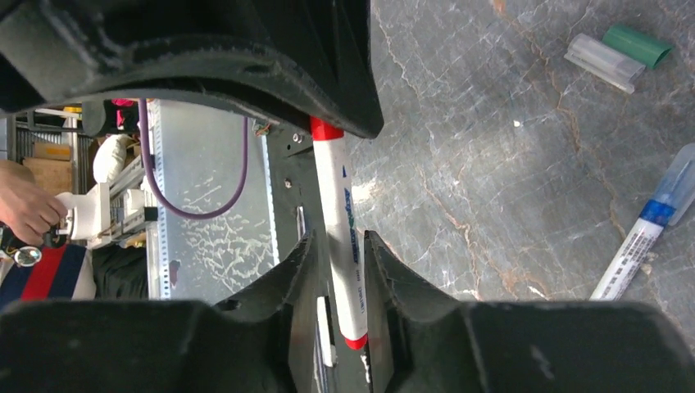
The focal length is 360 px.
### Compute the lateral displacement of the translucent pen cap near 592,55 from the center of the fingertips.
The horizontal offset in the image from the tool tip to the translucent pen cap near 592,55 is 14.3 centimeters to the right.

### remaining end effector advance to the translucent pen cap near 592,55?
Along where the gripper points, the separation between its tips and the translucent pen cap near 592,55 is 11.0 centimeters.

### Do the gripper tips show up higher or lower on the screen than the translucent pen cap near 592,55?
In the picture, the gripper tips appear lower than the translucent pen cap near 592,55.

